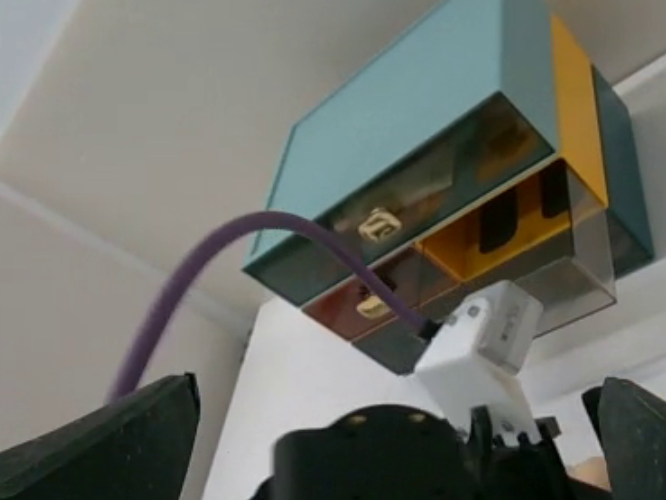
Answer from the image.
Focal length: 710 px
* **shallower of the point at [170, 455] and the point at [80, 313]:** the point at [170, 455]
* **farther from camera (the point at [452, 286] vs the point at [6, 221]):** the point at [6, 221]
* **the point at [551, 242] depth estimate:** 624 mm
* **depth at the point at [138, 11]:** 886 mm
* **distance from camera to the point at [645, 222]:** 638 mm
